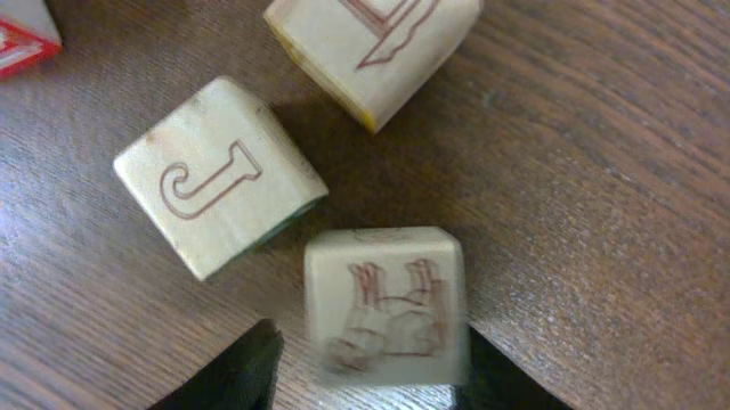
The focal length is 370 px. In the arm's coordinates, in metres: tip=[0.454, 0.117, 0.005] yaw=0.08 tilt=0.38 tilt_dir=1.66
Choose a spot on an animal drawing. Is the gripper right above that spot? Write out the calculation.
Animal drawing: pixel (388, 302)
Spot straight below the gripper: (360, 339)
Offset right in the picture ≈ 0.005 m
Offset up in the picture ≈ 0.017 m
Picture right, in the arm's axes = (cos(yaw), sin(yaw)) = (cos(0.08), sin(0.08)) = (0.997, 0.080)
Picture up, in the arm's axes = (-sin(yaw), cos(yaw)) = (-0.080, 0.997)
Move = offset right * picture right + offset up * picture up = 0.005 * (0.997, 0.080) + 0.017 * (-0.080, 0.997) = (0.004, 0.017) m
Goal = tip + move = (0.454, 0.117) + (0.004, 0.017) = (0.458, 0.134) m
Length of the move = sqrt(0.004^2 + 0.017^2) = 0.017 m
Lined up (within 0.02 m)? 0.017 < 0.02, so yes
